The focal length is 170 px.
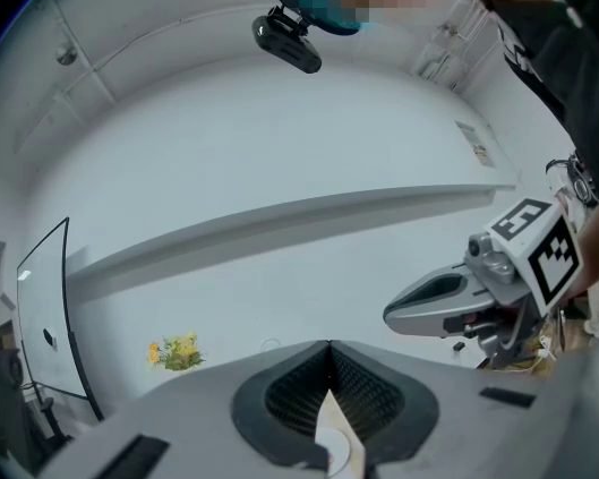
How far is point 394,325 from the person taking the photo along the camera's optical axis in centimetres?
13.8

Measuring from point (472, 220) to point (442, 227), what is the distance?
42.5 cm

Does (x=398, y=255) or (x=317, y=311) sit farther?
(x=398, y=255)

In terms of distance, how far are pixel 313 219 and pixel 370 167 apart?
41.6 centimetres

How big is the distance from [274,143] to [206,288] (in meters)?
0.790

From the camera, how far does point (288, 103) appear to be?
0.922 meters

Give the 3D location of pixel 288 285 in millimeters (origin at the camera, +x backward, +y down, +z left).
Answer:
(-796, 220, 57)

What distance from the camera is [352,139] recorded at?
0.865 metres

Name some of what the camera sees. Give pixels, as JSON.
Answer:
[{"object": "plate", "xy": [336, 451]}]

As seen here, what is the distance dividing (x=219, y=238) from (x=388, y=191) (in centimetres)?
91.9

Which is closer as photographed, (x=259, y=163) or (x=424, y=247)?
(x=259, y=163)

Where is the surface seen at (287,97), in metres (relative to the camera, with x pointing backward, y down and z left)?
(-0.939, -0.902, 0.106)

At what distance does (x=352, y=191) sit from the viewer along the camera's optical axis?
77.3 centimetres

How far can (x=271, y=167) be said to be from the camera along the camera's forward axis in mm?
788

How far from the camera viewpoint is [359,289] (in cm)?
79.9

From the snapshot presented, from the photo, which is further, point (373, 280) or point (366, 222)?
point (366, 222)

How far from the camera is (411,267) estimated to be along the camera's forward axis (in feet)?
2.744

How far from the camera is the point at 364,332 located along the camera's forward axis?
2.439 feet
